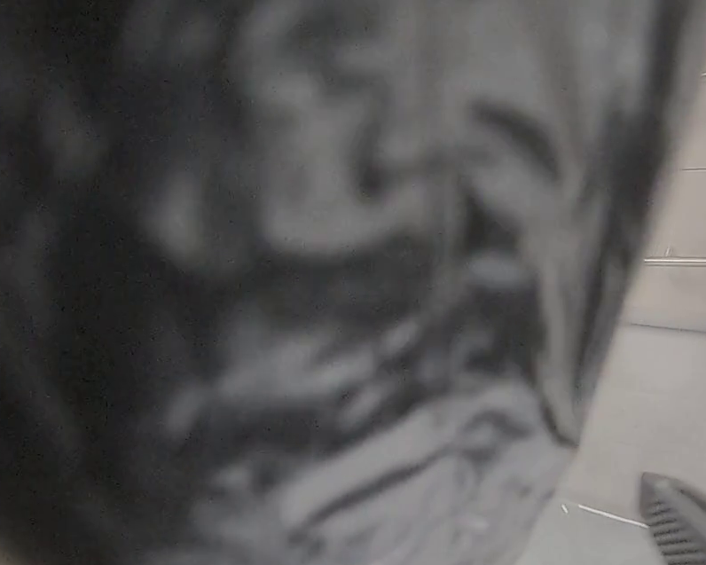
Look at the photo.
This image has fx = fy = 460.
* **the spot at column 678, row 413-to-spot at column 621, row 392 depth gap (metres):** 0.082
* **lens-to-spot at column 694, row 266 distance (metres):** 0.444
* **the spot at column 682, row 201 depth value (metres):** 0.420
